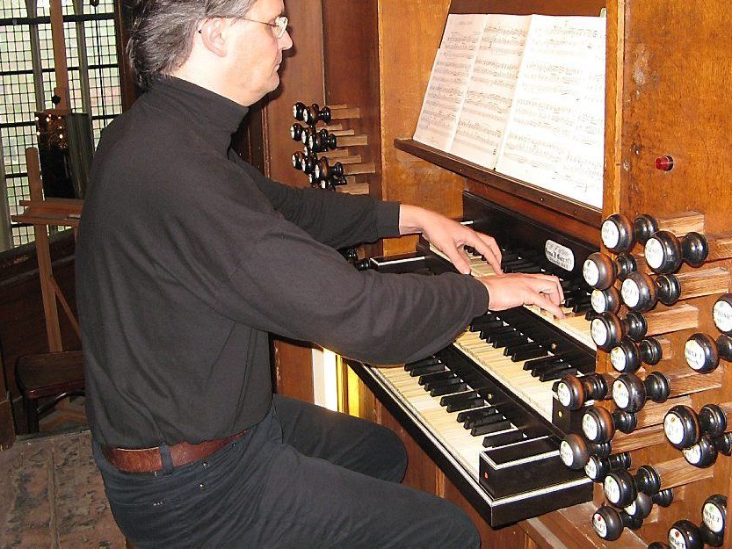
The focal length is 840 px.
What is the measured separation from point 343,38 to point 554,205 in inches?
67.8

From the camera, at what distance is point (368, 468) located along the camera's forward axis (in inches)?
91.6

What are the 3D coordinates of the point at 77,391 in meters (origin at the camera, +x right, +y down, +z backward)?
(-1.72, 0.70, -4.99)

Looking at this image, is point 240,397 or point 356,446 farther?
point 356,446

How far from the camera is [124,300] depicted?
176 centimetres

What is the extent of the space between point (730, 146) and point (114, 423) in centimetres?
136

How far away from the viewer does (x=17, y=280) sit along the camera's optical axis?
8.85m

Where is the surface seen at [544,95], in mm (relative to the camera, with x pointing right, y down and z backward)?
(447, -449, -2095)

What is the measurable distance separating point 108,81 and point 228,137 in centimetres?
1012

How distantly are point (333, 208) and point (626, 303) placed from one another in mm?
1230

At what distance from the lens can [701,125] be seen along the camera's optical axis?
141 cm

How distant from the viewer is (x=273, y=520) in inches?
71.9

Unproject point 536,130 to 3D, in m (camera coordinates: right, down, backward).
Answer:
(0.43, -0.36, -2.11)

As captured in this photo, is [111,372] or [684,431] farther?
[111,372]

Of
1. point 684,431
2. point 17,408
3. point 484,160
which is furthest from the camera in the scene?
point 17,408

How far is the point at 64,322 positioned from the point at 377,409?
23.9 ft

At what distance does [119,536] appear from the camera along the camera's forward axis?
324 centimetres

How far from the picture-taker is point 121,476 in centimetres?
187

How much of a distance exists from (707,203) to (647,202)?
139 mm

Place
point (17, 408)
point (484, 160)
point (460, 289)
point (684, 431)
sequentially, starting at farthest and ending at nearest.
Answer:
point (17, 408) → point (484, 160) → point (460, 289) → point (684, 431)

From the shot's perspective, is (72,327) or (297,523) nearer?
(297,523)

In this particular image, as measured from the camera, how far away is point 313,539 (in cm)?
182

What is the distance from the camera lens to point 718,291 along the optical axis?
1.41 m
